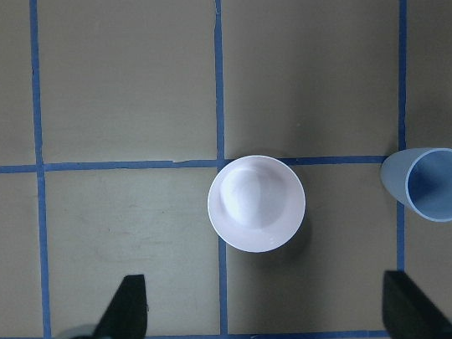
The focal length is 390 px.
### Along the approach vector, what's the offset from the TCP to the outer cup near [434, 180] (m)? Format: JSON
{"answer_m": 0.324}

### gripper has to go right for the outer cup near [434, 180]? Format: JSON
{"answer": true}

